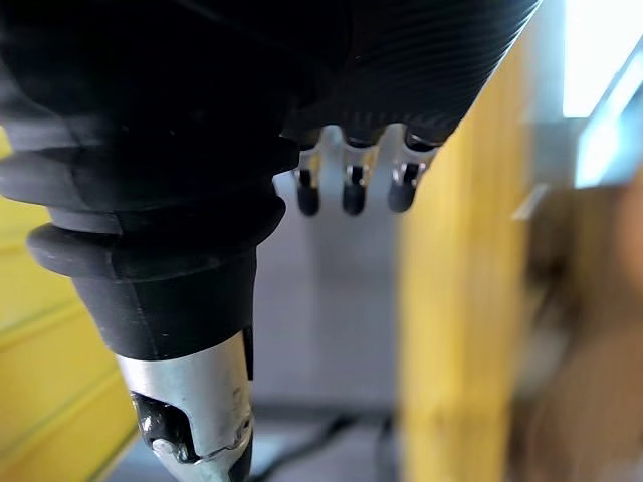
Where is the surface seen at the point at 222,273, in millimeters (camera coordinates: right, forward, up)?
(-22, 74, -5)

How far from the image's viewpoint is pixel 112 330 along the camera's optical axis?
7.6 cm

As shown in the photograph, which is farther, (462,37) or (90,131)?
(462,37)

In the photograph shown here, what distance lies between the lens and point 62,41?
3.8cm

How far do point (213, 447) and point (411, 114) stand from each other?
0.13 m

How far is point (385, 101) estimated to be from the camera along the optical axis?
0.09 meters

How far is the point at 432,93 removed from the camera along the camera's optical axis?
92 millimetres

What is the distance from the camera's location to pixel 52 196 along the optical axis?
0.05 m

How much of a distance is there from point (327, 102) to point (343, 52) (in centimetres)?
2.2

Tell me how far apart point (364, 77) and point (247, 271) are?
0.201ft

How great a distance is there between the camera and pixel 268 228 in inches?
2.93

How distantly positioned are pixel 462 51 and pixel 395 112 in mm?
25

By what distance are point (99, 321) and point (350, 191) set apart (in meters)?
0.15

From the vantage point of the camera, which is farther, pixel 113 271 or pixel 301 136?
pixel 301 136

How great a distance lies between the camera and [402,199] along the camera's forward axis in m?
0.19

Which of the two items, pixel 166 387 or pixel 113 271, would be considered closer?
pixel 113 271

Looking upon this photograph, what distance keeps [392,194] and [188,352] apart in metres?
0.15

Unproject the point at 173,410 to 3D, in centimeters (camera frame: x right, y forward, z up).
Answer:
(-4.0, 8.7, -4.5)

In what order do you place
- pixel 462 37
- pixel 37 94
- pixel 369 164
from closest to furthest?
pixel 37 94 → pixel 462 37 → pixel 369 164

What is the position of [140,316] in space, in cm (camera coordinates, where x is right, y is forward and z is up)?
(-4.1, 7.2, -1.5)

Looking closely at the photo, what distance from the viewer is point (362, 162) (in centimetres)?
17.1

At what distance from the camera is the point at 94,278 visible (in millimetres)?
64

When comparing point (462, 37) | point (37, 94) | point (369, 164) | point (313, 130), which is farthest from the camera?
point (369, 164)
